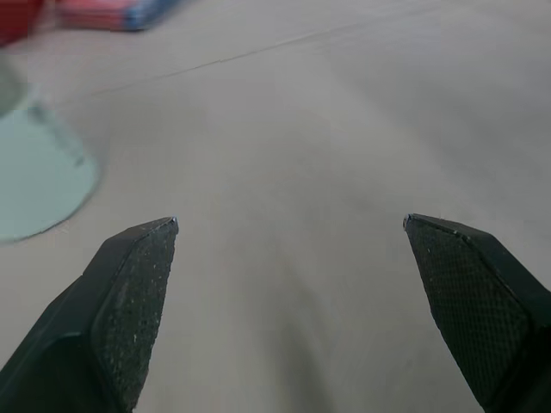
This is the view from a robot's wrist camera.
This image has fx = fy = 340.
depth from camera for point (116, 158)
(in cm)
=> Around 23.5 cm.
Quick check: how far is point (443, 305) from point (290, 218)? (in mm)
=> Around 116 mm.
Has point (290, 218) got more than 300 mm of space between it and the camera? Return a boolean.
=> False
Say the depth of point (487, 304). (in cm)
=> Around 6.6 cm.
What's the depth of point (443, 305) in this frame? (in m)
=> Around 0.082 m.
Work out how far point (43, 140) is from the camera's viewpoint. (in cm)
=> Around 18.3 cm.
